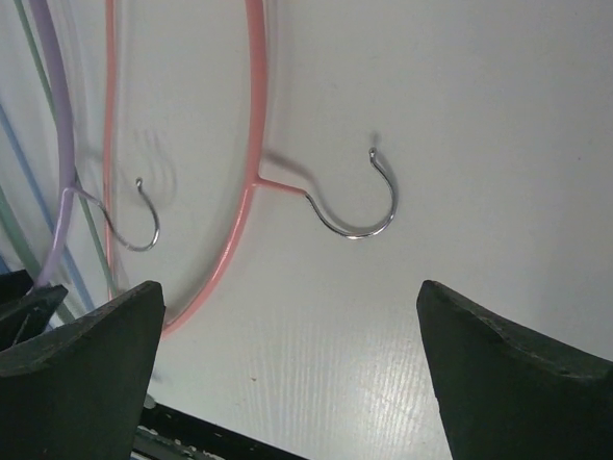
Is the spot at (8, 455) out past 9.1 cm from the camera?
Answer: No.
Is the camera closer to the spot at (41, 404) than to the spot at (438, 164)?
Answer: Yes.
What's the distance between the spot at (212, 26) and the spot at (517, 23)? Answer in centimeters. Number only.
Answer: 15.4
What's the 3D distance the spot at (438, 164) to the spot at (20, 68)? Answer in centimeters. Number only.
Answer: 29.8
